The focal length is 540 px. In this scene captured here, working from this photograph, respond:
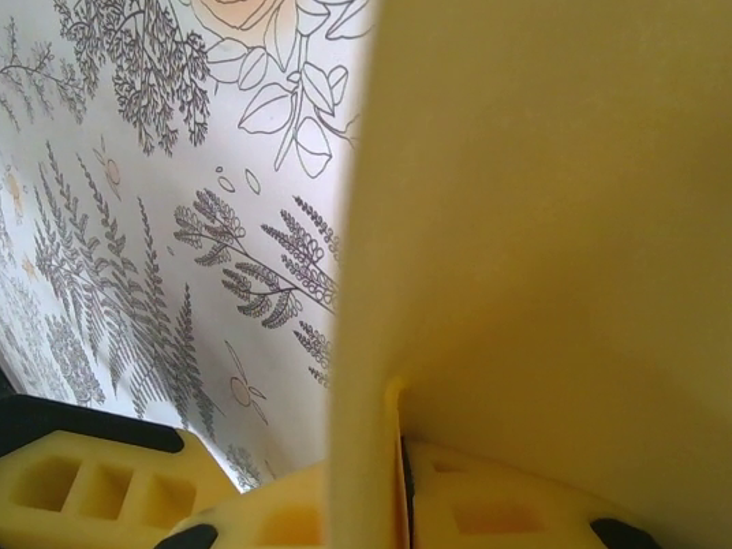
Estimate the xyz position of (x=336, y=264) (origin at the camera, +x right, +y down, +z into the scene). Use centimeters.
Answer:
(-0.5, -0.2, 9.3)

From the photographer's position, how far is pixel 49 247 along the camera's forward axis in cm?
23.1

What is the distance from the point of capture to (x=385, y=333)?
0.086 m

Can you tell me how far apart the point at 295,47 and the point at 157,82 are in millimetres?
51

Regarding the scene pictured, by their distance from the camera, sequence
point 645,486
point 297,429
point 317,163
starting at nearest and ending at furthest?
1. point 645,486
2. point 317,163
3. point 297,429

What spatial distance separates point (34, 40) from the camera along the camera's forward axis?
6.70 inches

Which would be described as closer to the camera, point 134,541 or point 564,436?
point 564,436

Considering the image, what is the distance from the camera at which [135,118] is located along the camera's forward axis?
0.134m

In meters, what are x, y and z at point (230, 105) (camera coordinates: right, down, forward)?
(-0.026, -0.032, 0.102)

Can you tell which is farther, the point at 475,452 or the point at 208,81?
the point at 208,81

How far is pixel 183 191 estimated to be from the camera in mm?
127

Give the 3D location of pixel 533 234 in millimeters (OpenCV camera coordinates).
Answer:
(20, -5, 62)

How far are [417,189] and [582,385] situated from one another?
33 mm

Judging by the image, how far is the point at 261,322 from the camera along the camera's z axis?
118 mm

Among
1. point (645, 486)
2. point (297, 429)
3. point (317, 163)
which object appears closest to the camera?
point (645, 486)

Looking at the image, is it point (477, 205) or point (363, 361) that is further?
point (363, 361)

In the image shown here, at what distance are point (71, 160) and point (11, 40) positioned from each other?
5.2cm

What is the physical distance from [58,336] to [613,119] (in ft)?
0.935

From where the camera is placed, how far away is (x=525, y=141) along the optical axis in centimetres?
5.9

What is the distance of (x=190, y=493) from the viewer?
12.0 cm

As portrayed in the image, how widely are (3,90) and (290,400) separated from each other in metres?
0.186

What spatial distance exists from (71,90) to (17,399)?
0.092 m

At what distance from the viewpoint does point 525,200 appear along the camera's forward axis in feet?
0.201
